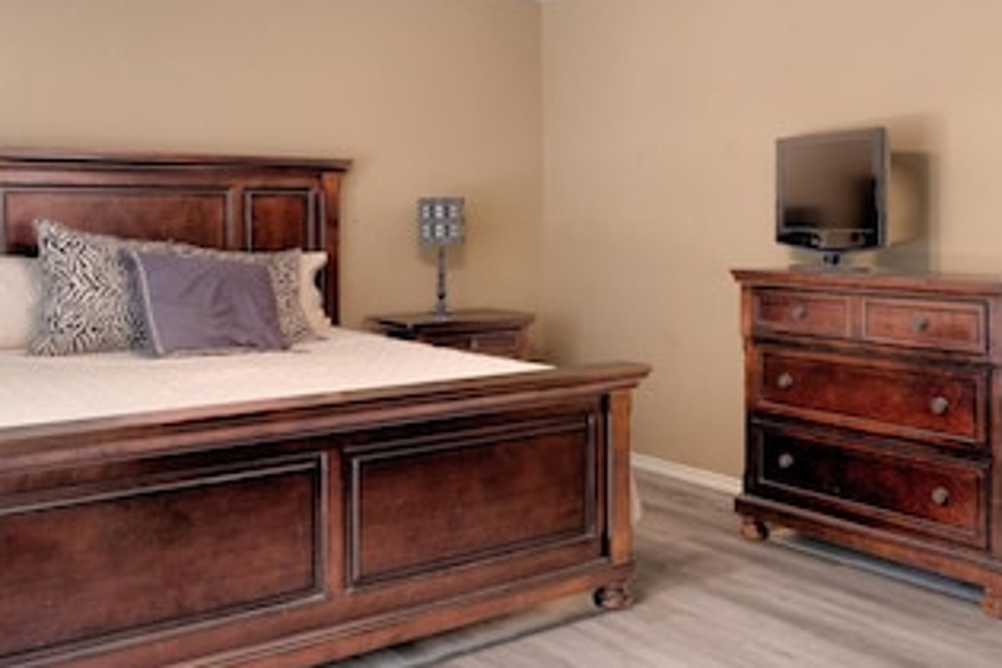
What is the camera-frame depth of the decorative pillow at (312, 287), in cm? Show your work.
Edges: (312, 250), (317, 336)
Real size across the line of sight ≈ 38.2 cm
Size in the image = √((317 - 312)² + (336 - 250)²) = 86 px
Focal length ≈ 1110 px
Distance from the camera = focal length · real size / size in the image = 1110 · 38.2 / 86 = 493.0 cm
